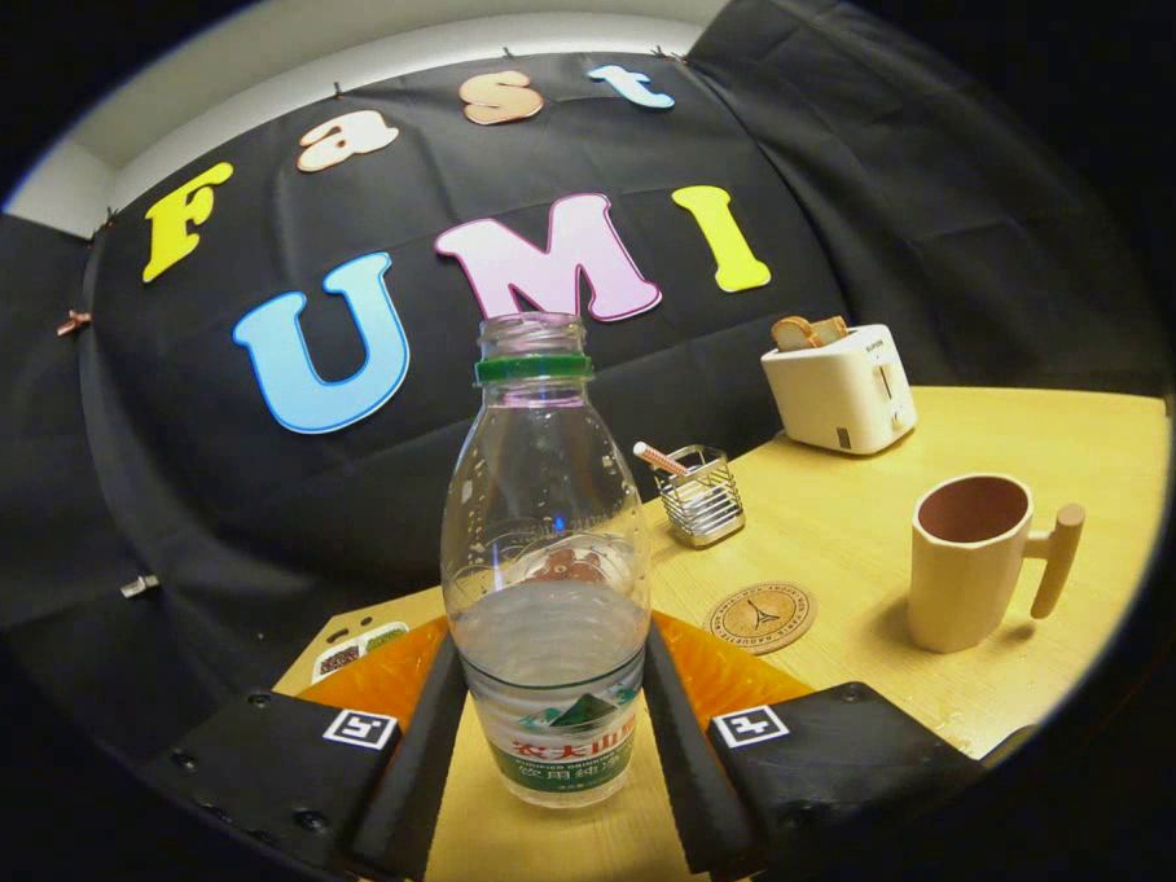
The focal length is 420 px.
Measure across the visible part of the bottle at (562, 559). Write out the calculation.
True span ≈ 5.5 cm
Opposite edges: (440, 562), (648, 557)
Span in the image = √((648 - 440)² + (562 - 557)²) = 208 px
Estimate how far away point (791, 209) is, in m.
0.80
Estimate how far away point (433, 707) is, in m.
0.08
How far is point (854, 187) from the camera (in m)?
0.66
